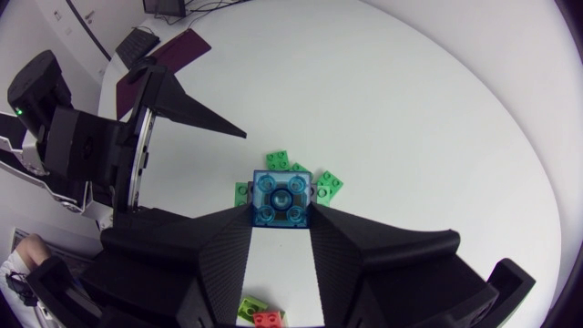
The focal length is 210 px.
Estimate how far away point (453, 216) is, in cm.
24.0
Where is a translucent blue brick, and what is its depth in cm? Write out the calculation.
Position in the image: (280, 186)
Endpoints: (252, 198), (310, 200)
Apparent size = √((310 - 252)² + (200 - 198)²) = 58 px
True size ≈ 3.0 cm
Depth = focal length × true size / apparent size = 210 × 3.0 / 58 = 10.9 cm
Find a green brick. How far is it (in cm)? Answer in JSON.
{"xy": [251, 305], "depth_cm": 22.2}
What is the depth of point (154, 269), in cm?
3.4
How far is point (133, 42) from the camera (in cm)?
66.3
